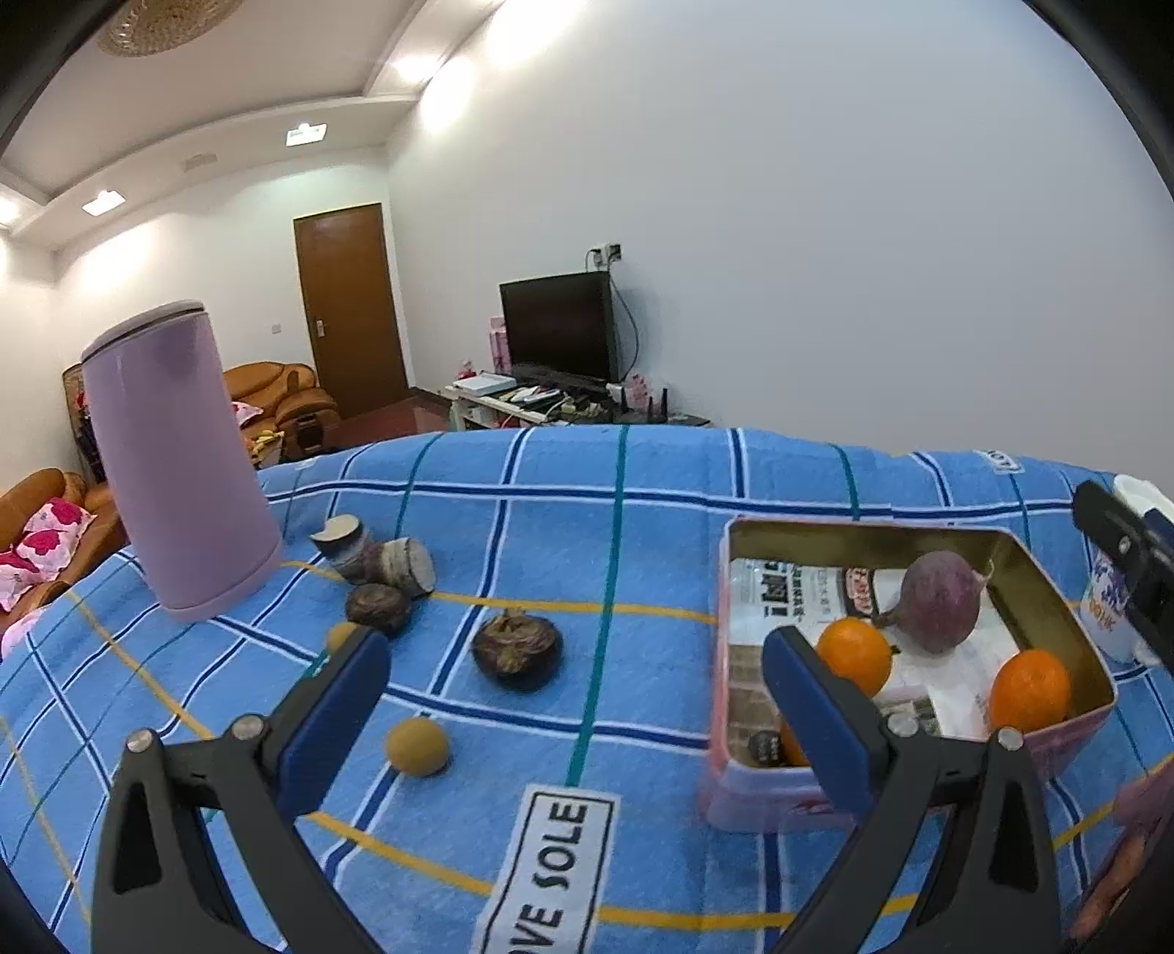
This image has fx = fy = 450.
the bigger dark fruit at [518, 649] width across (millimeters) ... 43
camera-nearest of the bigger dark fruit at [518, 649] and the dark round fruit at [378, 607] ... bigger dark fruit
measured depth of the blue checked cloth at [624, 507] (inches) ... 11.2
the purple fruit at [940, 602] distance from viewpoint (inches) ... 6.3
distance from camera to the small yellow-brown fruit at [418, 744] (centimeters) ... 15.6
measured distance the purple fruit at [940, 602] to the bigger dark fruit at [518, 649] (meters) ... 0.206
